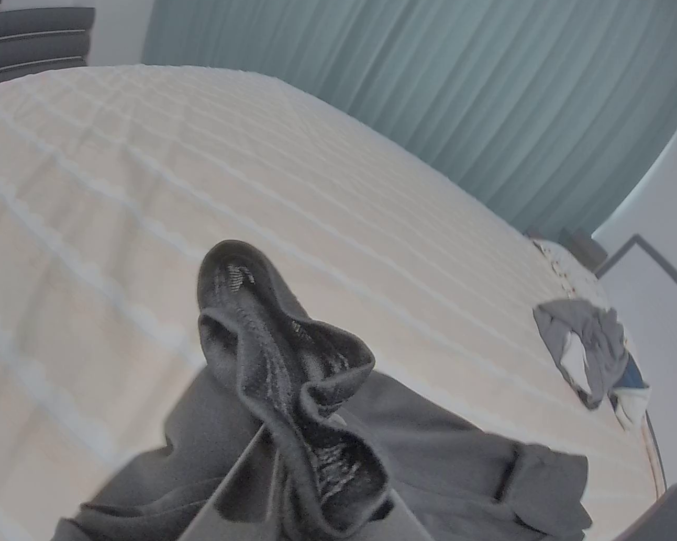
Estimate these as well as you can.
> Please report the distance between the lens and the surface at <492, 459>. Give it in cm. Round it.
Looks like 18 cm.
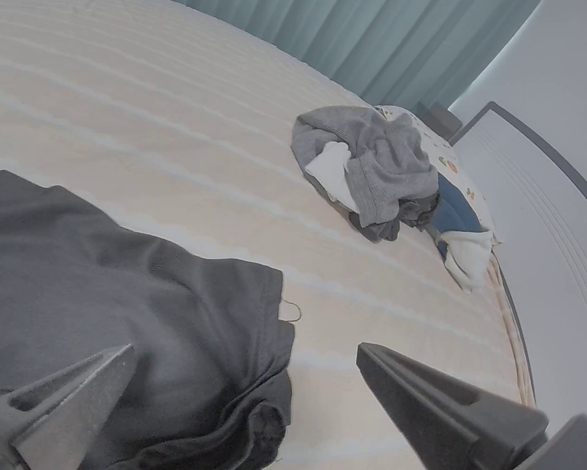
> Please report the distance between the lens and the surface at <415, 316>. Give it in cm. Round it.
Looks like 32 cm.
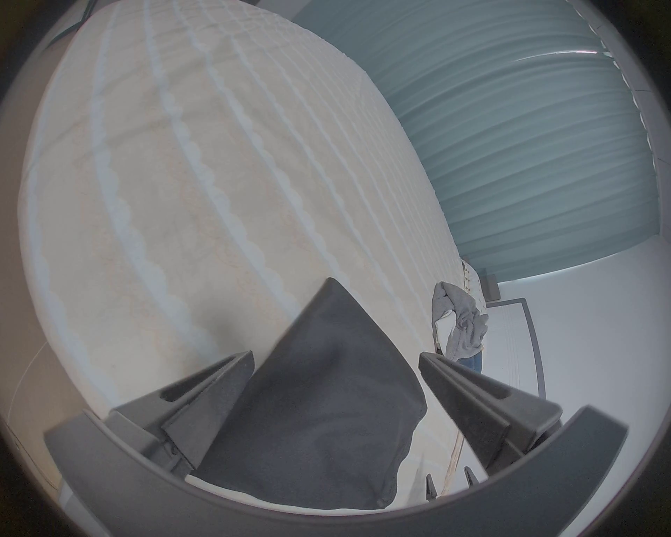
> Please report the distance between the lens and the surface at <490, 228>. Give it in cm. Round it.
Looks like 118 cm.
